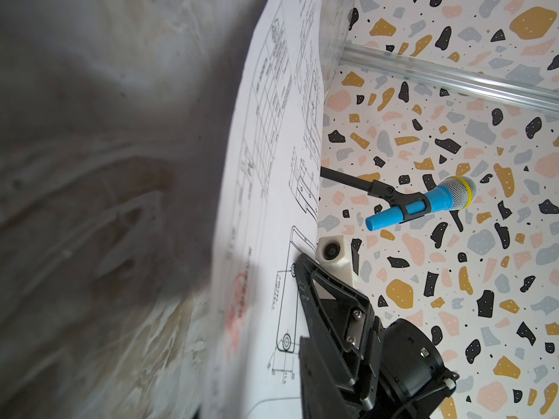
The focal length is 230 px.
From the camera, the spot at column 473, row 74 is more distant than the spot at column 421, row 346 by 331 millimetres.
From the camera, the spot at column 277, row 285 is more distant than the spot at column 168, row 80 by 64 millimetres.
From the camera, the spot at column 519, row 18 is more distant than the spot at column 151, row 252 by 358 millimetres.
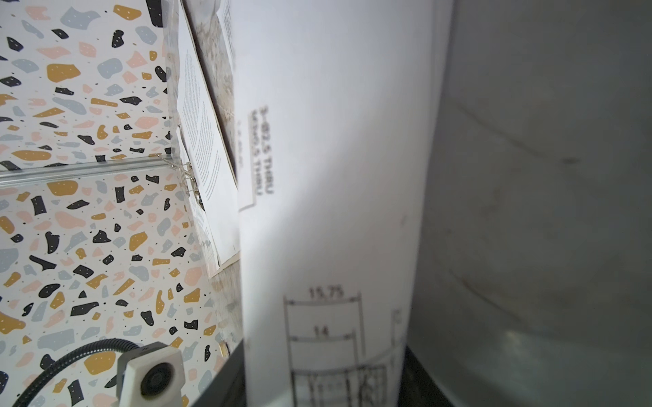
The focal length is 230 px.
From the camera, the spot at column 112, row 283 is more distant than the spot at column 548, row 130 by 651 millimetres.
From the camera, the spot at column 120, row 296 is more distant than the spot at column 470, row 171 by 637 millimetres.
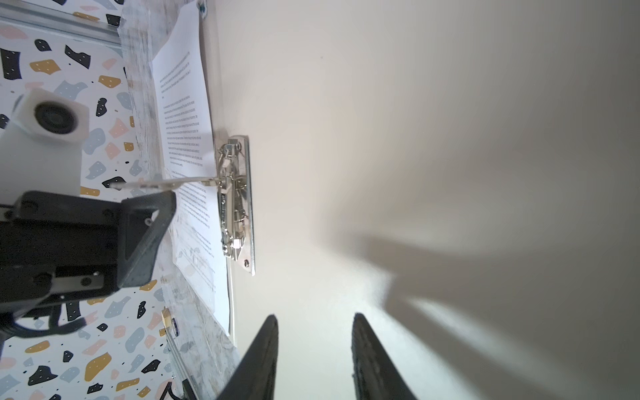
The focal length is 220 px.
From the camera, the spot at column 310, row 313 is more distant than the spot at column 523, row 182 by 74 millimetres.
